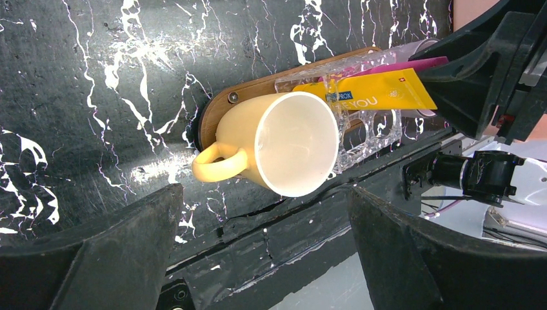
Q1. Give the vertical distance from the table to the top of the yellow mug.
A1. Approximately 131 mm.

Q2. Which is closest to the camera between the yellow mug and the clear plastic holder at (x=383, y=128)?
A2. The yellow mug.

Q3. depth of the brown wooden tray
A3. Approximately 280 mm.

